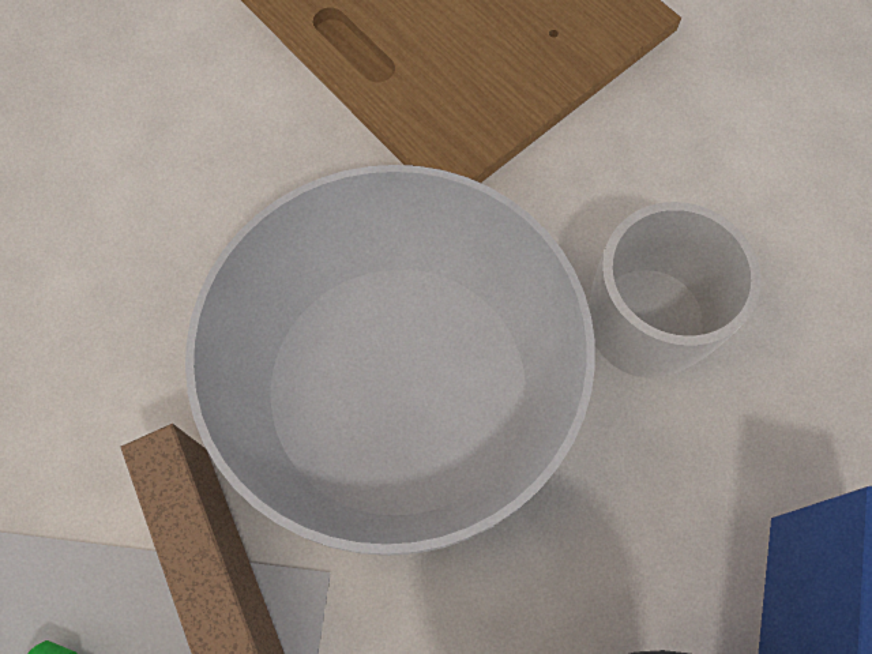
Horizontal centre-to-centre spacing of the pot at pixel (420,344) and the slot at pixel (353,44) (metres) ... 0.150 metres
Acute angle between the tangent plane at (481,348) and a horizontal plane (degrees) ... 0°
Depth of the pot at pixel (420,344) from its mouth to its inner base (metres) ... 0.048 metres
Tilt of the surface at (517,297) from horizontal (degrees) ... 64°
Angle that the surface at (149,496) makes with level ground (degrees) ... 0°
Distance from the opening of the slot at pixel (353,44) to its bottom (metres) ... 0.007 metres
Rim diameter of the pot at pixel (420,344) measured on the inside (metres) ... 0.121 metres
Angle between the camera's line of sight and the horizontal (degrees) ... 70°
